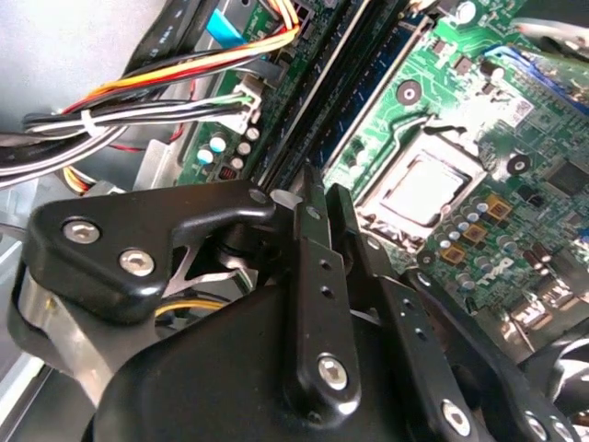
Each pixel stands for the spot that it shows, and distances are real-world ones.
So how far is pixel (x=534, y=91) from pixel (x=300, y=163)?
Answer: roughly 11.6 centimetres
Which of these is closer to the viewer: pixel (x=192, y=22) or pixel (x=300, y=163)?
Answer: pixel (x=192, y=22)
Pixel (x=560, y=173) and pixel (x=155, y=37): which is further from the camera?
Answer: pixel (x=560, y=173)
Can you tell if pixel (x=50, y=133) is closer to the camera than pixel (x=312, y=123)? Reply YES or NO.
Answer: YES
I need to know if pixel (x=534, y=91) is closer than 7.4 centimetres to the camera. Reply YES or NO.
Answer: NO
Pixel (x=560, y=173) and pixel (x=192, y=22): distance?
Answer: roughly 19.6 centimetres
